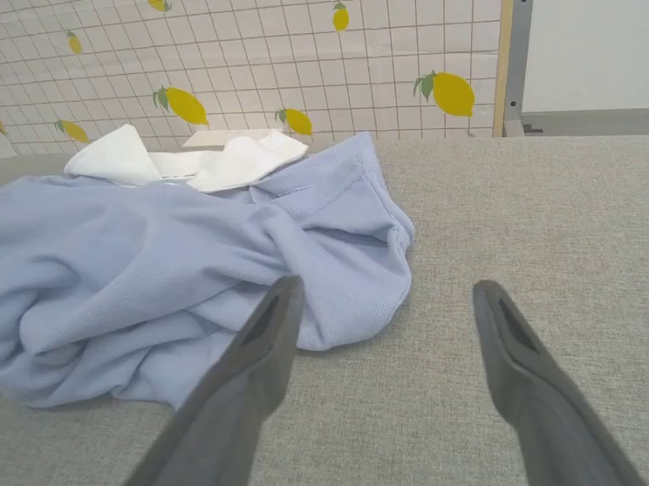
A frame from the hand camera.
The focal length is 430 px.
| more distant of the surface at <189, 425> / the garment at <162, 269> | The garment at <162, 269>. |
| how much farther the surface at <222, 51> is than the surface at <244, 282> | 654mm. |
| the surface at <57, 320> compared to the surface at <497, 158>, nearer | The surface at <57, 320>. |
